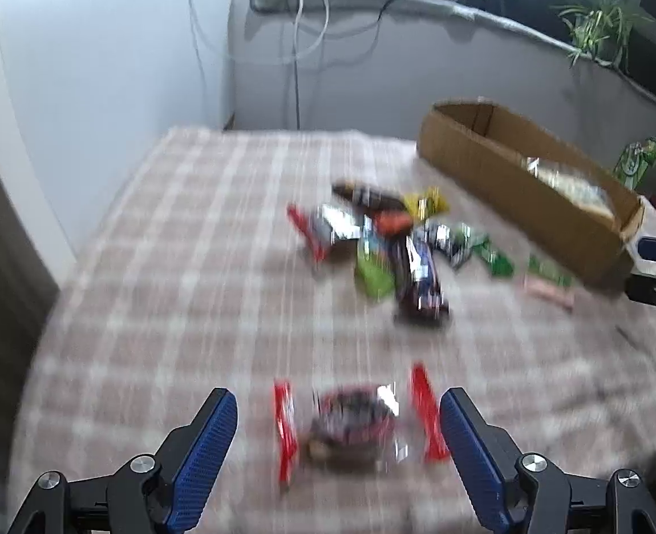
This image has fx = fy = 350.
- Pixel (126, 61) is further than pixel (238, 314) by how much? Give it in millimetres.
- 65 millimeters
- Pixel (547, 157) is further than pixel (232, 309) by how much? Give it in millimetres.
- 171 millimeters
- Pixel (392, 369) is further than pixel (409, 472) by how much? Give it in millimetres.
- 44 millimeters
